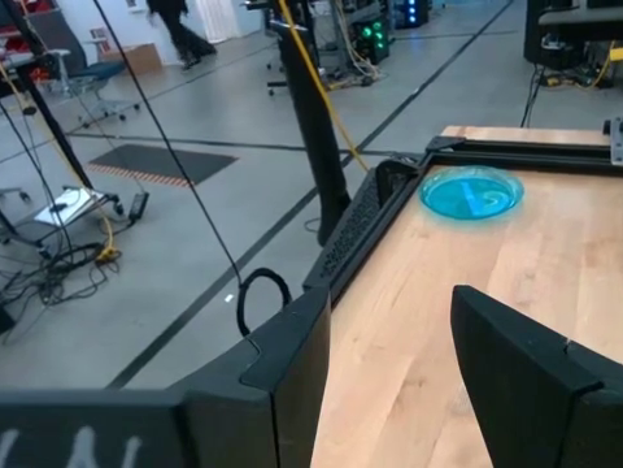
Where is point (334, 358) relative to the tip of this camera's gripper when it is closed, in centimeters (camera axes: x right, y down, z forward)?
(0.3, 10.9, 32.9)

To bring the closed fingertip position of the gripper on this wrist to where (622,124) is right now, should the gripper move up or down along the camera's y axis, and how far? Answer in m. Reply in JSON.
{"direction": "up", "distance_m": 0.211}

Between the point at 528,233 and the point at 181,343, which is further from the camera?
the point at 181,343

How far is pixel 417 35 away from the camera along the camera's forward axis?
18.988ft

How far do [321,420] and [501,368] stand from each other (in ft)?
1.115

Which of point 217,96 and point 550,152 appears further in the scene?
point 217,96

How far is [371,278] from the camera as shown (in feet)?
1.734

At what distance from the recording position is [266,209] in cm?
258.1

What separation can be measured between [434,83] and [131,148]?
291.8 centimetres

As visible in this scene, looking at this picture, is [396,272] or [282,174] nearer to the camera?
[396,272]

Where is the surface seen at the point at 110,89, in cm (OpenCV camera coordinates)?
(-260.7, -189.7, 578.1)

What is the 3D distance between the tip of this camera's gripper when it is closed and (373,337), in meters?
0.356

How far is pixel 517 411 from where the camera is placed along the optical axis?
6.9cm

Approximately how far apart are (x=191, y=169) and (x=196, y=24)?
4209mm

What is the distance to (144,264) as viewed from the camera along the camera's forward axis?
2.359 meters

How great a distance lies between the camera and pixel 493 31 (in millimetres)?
5267

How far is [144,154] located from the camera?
3.822m

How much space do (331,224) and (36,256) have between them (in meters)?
1.763

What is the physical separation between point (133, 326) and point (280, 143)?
6.456 ft

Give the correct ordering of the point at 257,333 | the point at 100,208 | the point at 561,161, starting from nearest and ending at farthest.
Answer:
the point at 257,333 < the point at 561,161 < the point at 100,208

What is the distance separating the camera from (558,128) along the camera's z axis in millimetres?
2730

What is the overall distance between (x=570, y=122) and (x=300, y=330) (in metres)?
3.338

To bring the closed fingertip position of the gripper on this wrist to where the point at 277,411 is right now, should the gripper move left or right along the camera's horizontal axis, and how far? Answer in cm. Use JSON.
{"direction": "left", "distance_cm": 2.6}

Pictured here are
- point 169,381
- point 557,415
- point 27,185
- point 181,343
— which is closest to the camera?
point 557,415

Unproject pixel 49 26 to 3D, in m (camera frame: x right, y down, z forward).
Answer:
(-2.993, -2.387, 5.151)

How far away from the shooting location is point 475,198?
2.045 ft

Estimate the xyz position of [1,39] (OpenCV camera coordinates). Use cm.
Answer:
(-155.2, -98.0, 228.3)
